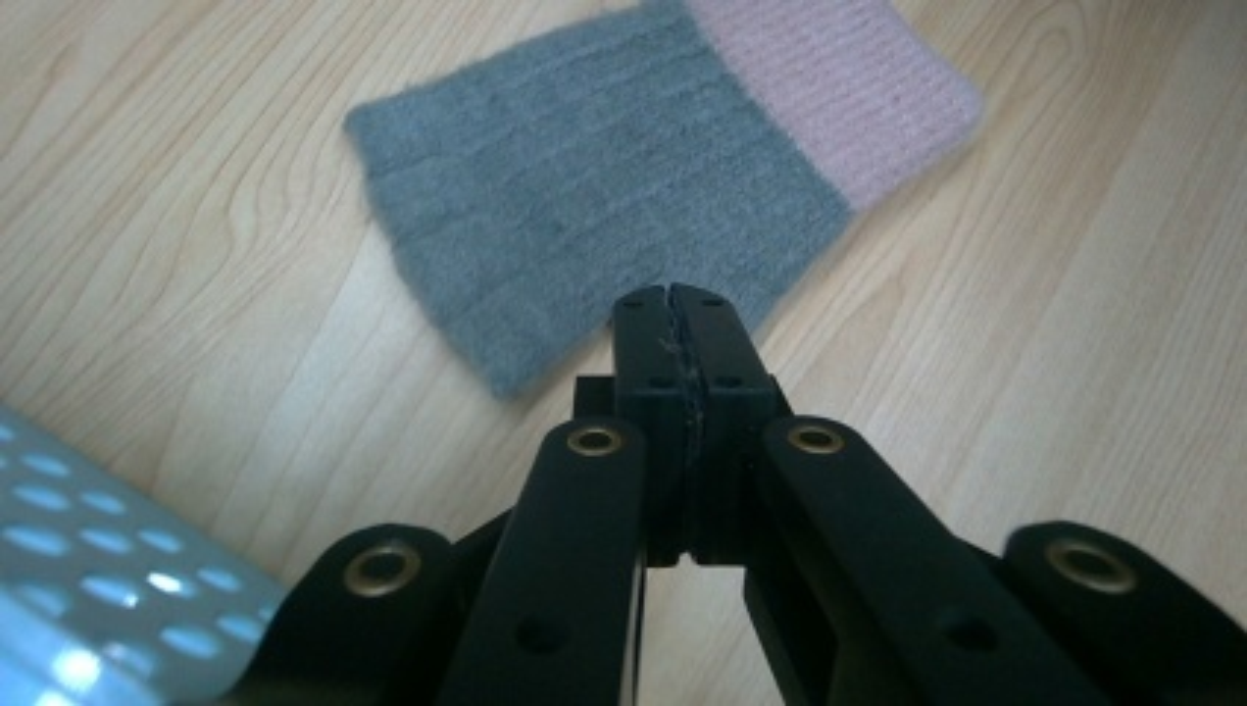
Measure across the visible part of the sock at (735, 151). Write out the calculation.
Real span ≈ 16.6 cm
Edge pixels: (398, 264), (959, 77)
Span in the image = √((959 - 398)² + (264 - 77)²) = 591 px
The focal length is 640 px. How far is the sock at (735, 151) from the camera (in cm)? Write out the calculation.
Depth = focal length × real span / span in the image = 640 × 16.6 / 591 = 18.0 cm
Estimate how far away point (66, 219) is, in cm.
17.0
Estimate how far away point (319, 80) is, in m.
0.184
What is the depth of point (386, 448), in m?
0.158
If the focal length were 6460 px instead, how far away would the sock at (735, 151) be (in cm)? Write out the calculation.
Depth = focal length × real span / span in the image = 6460 × 16.6 / 591 = 181.4 cm
